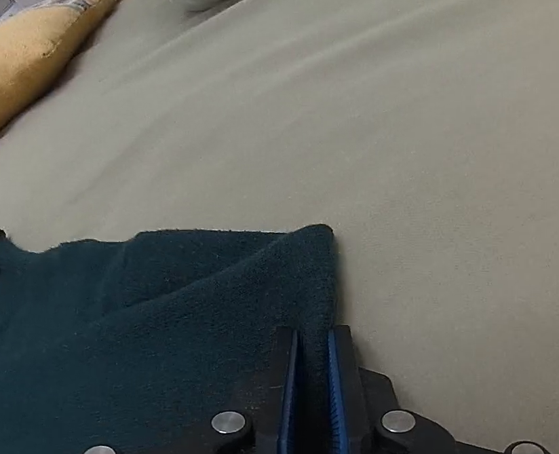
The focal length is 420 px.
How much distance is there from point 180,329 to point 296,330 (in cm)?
4.5

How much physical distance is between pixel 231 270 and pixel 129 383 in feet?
0.184

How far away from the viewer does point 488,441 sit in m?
0.085

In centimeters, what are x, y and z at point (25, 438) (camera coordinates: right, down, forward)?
(-11.6, 9.1, 14.4)

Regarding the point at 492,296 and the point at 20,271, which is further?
the point at 20,271

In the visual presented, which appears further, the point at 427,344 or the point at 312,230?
the point at 312,230

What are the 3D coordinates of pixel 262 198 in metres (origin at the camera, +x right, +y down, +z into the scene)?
(-0.007, -0.012, 0.171)

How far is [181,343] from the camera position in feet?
0.451

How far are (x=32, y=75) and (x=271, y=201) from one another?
1.588ft

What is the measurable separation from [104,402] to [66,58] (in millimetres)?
532

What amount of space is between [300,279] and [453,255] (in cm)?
4.8

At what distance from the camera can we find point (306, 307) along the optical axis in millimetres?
125

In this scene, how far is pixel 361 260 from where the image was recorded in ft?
0.436

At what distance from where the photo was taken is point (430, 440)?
0.218 ft

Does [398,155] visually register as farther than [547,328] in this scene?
Yes

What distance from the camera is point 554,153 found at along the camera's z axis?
11.9cm

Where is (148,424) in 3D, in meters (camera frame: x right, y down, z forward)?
(-0.044, 0.064, 0.123)

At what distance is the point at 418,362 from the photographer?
10.6cm

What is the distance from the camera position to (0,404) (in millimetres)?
163

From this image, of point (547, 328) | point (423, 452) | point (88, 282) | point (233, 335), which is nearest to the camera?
point (423, 452)

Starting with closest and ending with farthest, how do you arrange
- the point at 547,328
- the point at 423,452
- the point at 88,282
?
the point at 423,452
the point at 547,328
the point at 88,282

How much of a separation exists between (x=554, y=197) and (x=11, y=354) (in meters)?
0.251

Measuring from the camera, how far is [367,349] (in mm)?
116
